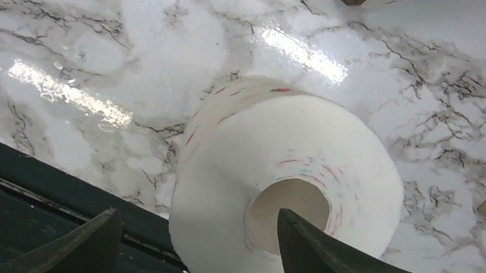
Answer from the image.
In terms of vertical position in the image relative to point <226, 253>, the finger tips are further up.
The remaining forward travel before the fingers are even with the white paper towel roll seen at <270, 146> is 0.021 meters.
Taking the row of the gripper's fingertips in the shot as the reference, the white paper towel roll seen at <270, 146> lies above it.
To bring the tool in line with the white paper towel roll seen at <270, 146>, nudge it right.
